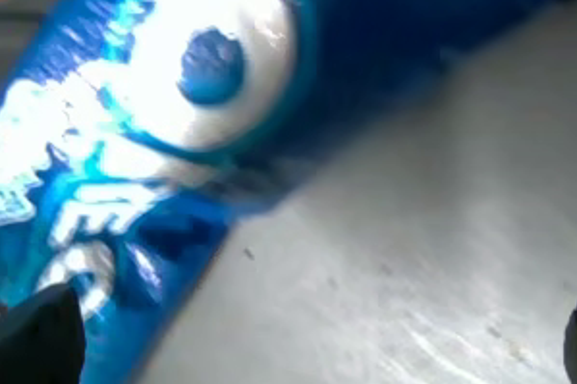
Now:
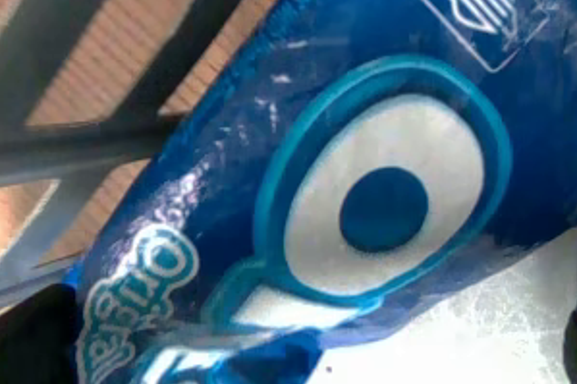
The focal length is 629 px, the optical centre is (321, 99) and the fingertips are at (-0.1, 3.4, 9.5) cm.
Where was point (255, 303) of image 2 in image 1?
[121, 156]
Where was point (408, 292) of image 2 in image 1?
[252, 150]
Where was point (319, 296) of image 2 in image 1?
[173, 150]
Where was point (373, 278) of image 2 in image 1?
[215, 133]
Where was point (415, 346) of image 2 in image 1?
[322, 227]
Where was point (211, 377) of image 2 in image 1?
[121, 242]
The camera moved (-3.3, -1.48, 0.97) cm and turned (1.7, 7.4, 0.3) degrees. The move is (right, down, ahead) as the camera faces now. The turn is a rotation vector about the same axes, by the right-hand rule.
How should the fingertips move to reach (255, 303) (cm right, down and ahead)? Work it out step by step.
Same point in image 1: (121, 156)
Lens distortion: small
With the camera's turn undone = (121, 156) rotated by (-1.7, -7.4, -0.3) degrees = (27, 180)
Parallax in x = 27 - 255 = -228 px
Pixels from centre = 27 - 321 = -294 px
Depth = (focal length * move right - pixels from centre * move ahead) / parallax = (629 * (-3.3) - (-294) * 0.97) / (-228) = (-2075.7 - (-285.18)) / (-228) = -1790.52 / (-228) = 7.9 cm
Right of the camera = (x - centre x) * depth / focal length = (255 - 321) * 7.9 / 629 = -0.8 cm
Down from the camera = (y - centre y) * depth / focal length = (303 - 99) * 7.9 / 629 = 2.6 cm
From the fingertips = (right, down, depth) - fingertips = (-0.8, 2.6, 7.9) - (-0.1, 3.4, 9.5) = (-0.7, -0.8, -1.6) cm
Between the fingers? maybe
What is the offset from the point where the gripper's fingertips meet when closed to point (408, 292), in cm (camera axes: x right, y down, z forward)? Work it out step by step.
Same point in image 1: (252, 150)
Lens distortion: small
With the camera's turn undone = (252, 150) rotated by (-1.7, -7.4, -0.3) degrees = (168, 171)
Parallax in x = 168 - 408 = -240 px
Pixels from centre = 168 - 321 = -153 px
Depth = (focal length * move right - pixels from centre * move ahead) / parallax = (629 * (-3.3) - (-153) * 0.97) / (-240) = (-2075.7 - (-148.41)) / (-240) = -1927.29 / (-240) = 8.0 cm
Right of the camera = (x - centre x) * depth / focal length = (408 - 321) * 8.0 / 629 = 1.1 cm
Down from the camera = (y - centre y) * depth / focal length = (292 - 99) * 8.0 / 629 = 2.5 cm
From the fingertips = (right, down, depth) - fingertips = (1.1, 2.5, 8.0) - (-0.1, 3.4, 9.5) = (1.2, -0.9, -1.5) cm
Between the fingers? maybe
